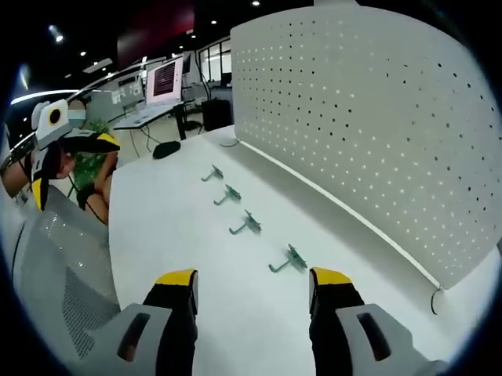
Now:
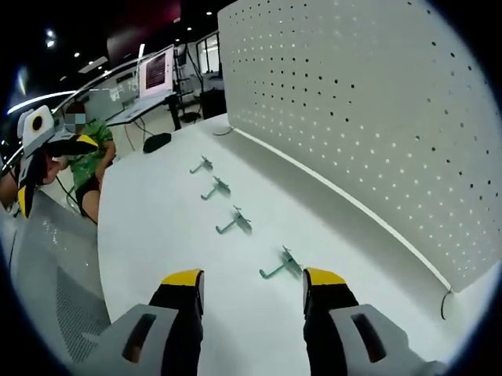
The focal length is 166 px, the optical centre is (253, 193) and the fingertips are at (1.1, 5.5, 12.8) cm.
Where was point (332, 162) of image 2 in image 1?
[330, 175]
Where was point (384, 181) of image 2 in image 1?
[375, 191]
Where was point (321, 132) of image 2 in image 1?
[322, 149]
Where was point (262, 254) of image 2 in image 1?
[270, 252]
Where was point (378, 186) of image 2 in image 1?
[369, 196]
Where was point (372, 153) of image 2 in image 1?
[364, 168]
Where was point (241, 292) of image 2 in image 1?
[253, 284]
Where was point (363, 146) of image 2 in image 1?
[357, 161]
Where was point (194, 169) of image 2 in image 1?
[205, 177]
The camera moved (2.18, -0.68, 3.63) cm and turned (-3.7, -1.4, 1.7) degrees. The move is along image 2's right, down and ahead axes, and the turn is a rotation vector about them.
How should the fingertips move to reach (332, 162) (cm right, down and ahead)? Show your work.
Match in image 1: (330, 175)
Lens distortion: small
Without the rotation = (330, 175) rotated by (3.7, 1.4, -1.7) degrees = (335, 161)
Disparity in x = 335 − 332 = 3 px, too small to triangulate
Estimated depth ≈ 24.8 cm
Right of the camera ≈ 12.9 cm
Down from the camera ≈ -5.2 cm
Offset = (right, down, depth) − fingertips = (12.9, -5.2, 24.8) − (1.1, 5.5, 12.8) = (11.8, -10.7, 12.0) cm
If I closed now, would that point be between the fingertips? no
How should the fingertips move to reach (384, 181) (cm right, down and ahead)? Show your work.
Match in image 1: (375, 191)
Lens distortion: too large to triangulate
Estimated depth ≈ 17.9 cm
Right of the camera ≈ 18.4 cm
Down from the camera ≈ -1.8 cm
Offset = (right, down, depth) − fingertips = (18.4, -1.8, 17.9) − (1.1, 5.5, 12.8) = (17.3, -7.3, 5.1) cm
If I closed now, would that point be between the fingertips? no
